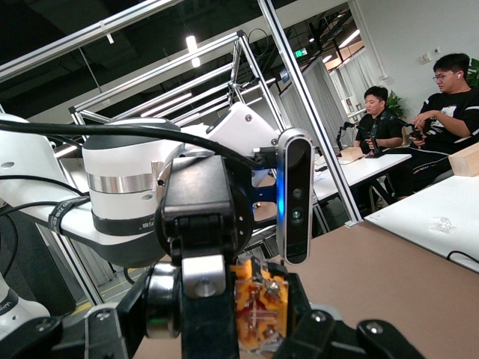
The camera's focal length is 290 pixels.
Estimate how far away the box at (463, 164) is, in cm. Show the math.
Real size ≈ 11.7 cm
Opposite edges: (463, 149), (463, 176)
Size in pixels = 176 − 149 = 27 px
Depth = focal length × real size ÷ size in pixels = 290 × 11.7 ÷ 27 = 125.7 cm
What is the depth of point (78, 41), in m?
1.181
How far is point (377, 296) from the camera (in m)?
0.770
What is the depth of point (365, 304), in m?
0.760
